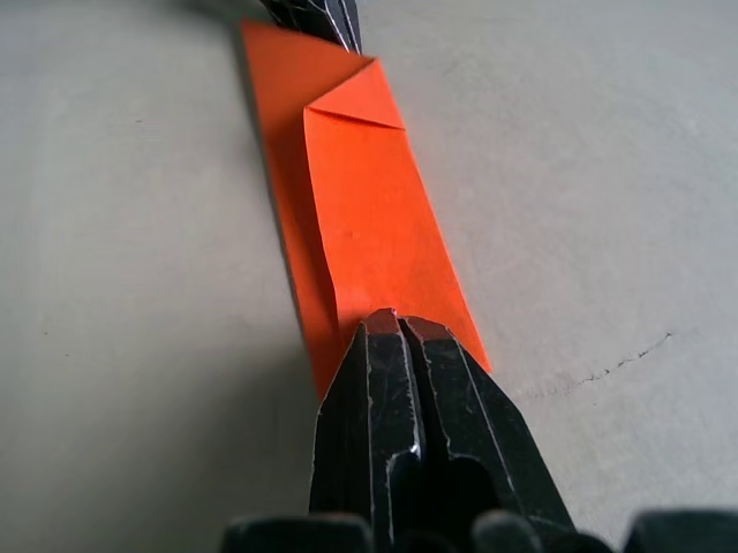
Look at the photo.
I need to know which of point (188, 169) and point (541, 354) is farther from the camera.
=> Point (188, 169)
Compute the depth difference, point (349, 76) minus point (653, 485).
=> 0.054 meters
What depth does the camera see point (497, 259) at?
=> 0.124 meters
